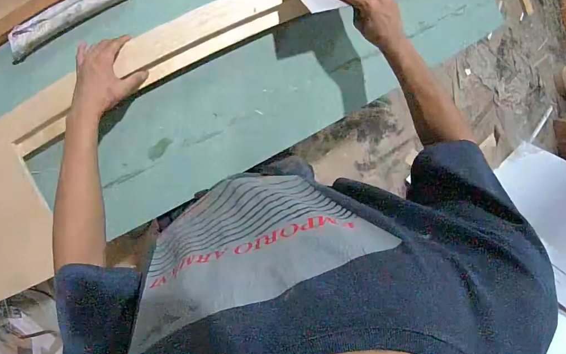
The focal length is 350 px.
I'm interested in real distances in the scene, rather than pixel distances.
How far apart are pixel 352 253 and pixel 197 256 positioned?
0.161 meters

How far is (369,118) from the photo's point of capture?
5.021 ft

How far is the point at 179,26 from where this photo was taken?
0.490m

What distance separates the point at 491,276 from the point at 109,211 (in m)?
0.573

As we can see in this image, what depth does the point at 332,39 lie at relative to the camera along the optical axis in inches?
24.54

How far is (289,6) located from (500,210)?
0.478m

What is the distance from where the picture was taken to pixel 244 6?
0.522 meters

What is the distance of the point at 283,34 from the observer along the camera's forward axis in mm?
596

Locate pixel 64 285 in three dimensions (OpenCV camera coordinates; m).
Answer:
(-0.230, 0.124, 0.303)

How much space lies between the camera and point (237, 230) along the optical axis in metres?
0.358

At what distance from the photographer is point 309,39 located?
0.612 meters

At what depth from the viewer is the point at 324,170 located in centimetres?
153.4

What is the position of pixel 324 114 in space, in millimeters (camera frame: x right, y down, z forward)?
(80, -117, 641)

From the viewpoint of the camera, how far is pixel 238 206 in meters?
0.403

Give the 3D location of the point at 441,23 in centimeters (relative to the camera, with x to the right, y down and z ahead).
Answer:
(38.8, -34.8, 69.6)

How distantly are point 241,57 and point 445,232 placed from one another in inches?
18.24
